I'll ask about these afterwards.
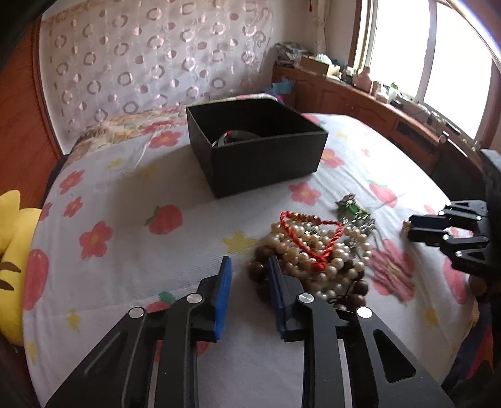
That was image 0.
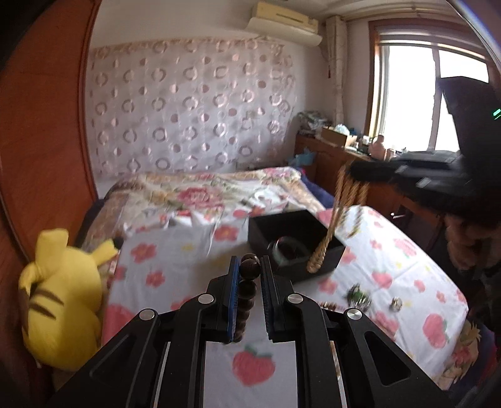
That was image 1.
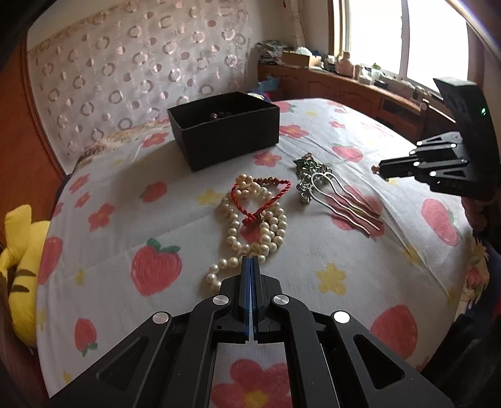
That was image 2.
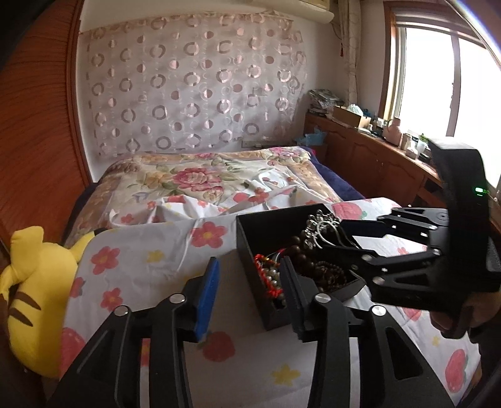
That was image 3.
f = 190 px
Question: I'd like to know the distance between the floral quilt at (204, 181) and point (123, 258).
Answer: ~76.8 cm

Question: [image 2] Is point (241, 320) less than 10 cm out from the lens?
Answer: yes

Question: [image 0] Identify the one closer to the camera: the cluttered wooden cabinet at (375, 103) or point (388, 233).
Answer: The closer one is point (388, 233).

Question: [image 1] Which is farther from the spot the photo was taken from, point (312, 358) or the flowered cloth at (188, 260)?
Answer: The more distant is the flowered cloth at (188, 260).

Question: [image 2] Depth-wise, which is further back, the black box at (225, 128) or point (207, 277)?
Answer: The black box at (225, 128) is further.

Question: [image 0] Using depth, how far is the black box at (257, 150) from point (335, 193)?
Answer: Approximately 10.9 cm.

